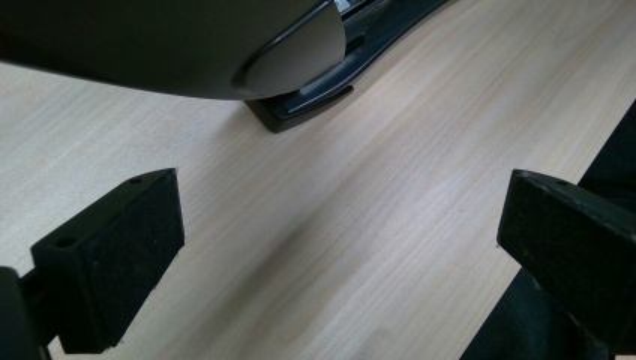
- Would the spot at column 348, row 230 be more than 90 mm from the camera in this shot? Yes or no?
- yes
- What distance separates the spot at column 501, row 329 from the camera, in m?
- 0.178 m
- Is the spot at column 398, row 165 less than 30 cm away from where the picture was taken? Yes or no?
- yes
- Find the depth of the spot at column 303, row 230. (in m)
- 0.158 m
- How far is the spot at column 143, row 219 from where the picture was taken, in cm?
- 7.5 cm
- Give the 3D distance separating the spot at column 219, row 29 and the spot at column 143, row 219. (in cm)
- 4.6 cm
